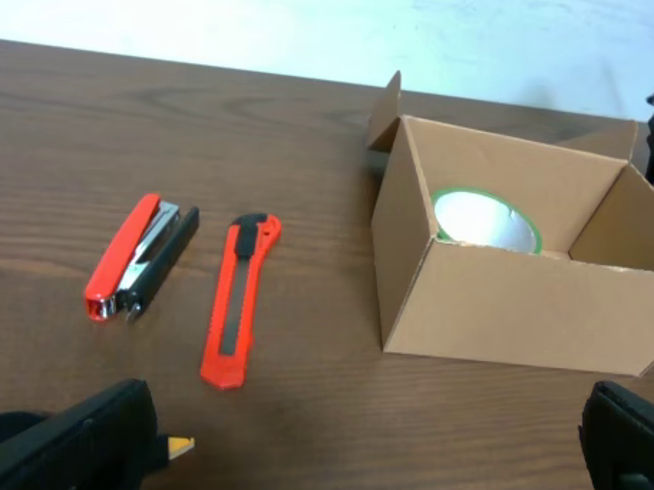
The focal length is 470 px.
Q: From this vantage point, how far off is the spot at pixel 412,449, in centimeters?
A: The depth is 24.7 centimeters.
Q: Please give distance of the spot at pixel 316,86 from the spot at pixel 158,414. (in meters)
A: Close to 0.447 meters.
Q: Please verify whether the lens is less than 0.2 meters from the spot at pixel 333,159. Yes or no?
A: No
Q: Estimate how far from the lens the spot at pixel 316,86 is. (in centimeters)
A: Looks like 58.0 centimeters.
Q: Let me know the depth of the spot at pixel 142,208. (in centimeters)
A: 32.3 centimeters from the camera.
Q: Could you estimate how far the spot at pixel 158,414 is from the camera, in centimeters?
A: 24.1 centimeters or so.
